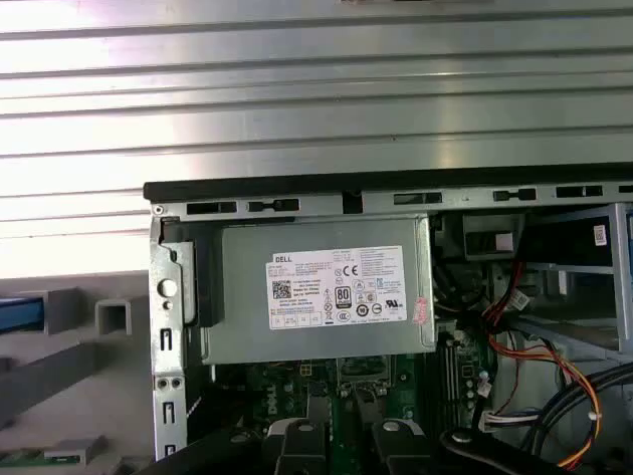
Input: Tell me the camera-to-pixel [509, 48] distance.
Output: ~393 millimeters.
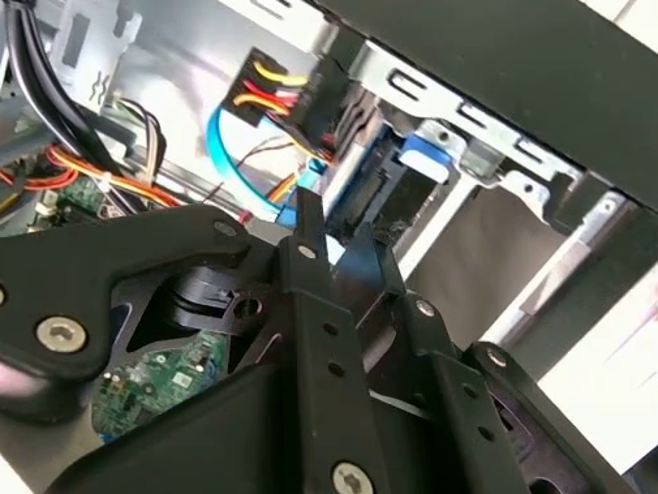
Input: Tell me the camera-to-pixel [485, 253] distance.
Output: ~283 millimeters.
